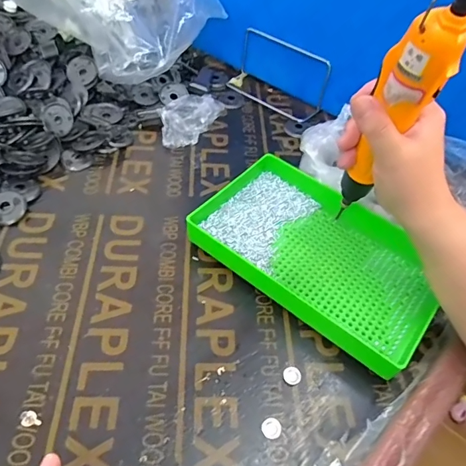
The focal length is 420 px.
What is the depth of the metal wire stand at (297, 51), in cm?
63.1
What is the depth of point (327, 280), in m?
0.429
